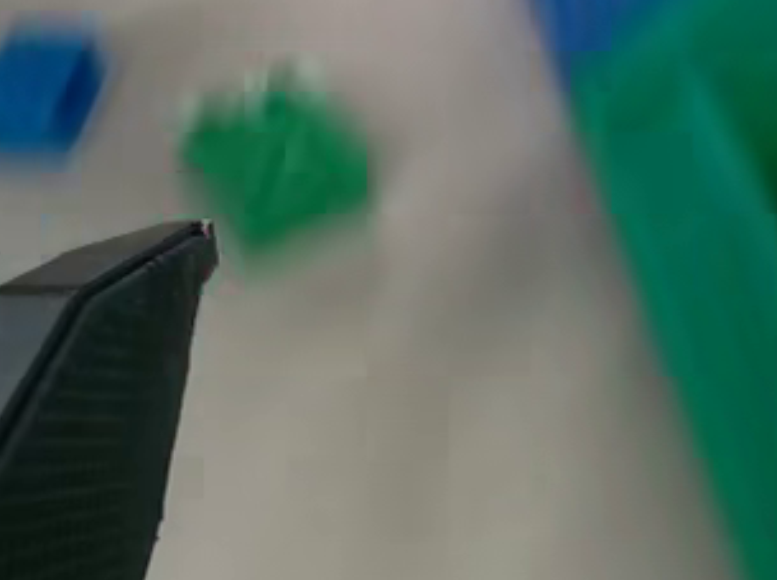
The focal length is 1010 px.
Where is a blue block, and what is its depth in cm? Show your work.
Pixel: (29, 103)
Opposite edges: (3, 154), (66, 29)
Apparent size = √((66 − 3)² + (154 − 29)²) = 140 px
Real size ≈ 3.4 cm
Distance = focal length × real size / apparent size = 1010 × 3.4 / 140 = 24.5 cm
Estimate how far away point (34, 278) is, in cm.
7.8
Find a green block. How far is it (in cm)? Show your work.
Pixel: (278, 158)
Opposite edges: (201, 190), (352, 123)
Apparent size = √((352 − 201)² + (190 − 123)²) = 165 px
Real size ≈ 3.6 cm
Distance = focal length × real size / apparent size = 1010 × 3.6 / 165 = 22.0 cm
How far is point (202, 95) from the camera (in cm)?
26.0
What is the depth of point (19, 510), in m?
0.061
